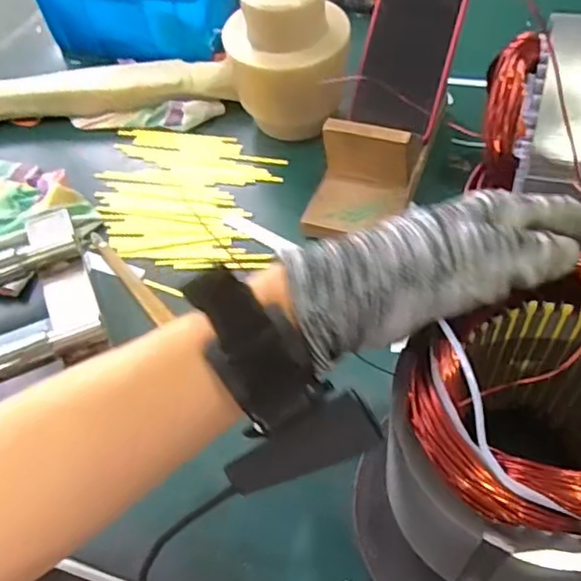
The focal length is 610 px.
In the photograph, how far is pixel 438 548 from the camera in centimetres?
33.2

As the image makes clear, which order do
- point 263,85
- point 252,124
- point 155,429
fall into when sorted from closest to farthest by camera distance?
point 155,429
point 263,85
point 252,124

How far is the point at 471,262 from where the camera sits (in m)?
0.247

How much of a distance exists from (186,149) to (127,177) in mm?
64

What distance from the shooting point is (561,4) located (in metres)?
0.726

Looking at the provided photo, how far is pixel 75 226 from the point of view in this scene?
570 millimetres

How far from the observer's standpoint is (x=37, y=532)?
8.78 inches

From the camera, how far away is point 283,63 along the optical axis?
0.584 metres

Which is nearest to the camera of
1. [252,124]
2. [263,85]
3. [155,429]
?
[155,429]

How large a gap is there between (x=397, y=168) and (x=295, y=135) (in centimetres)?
13.8

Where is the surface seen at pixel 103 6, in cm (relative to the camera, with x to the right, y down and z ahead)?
(-18.8, -28.3, 69.8)

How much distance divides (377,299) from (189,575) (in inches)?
9.62

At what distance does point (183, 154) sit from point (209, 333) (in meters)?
0.422

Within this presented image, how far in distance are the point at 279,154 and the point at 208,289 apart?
40.4 centimetres

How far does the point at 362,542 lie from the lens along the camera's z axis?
1.214 ft

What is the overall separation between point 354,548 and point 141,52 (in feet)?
1.912

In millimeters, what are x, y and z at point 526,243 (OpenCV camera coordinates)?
(100, -18, 256)

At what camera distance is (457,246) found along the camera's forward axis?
0.250 metres

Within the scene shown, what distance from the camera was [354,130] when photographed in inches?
21.13

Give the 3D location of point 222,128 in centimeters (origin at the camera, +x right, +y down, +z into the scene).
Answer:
(-6.6, -16.0, 66.7)

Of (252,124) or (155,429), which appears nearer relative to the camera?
(155,429)

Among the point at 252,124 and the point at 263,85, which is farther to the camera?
the point at 252,124
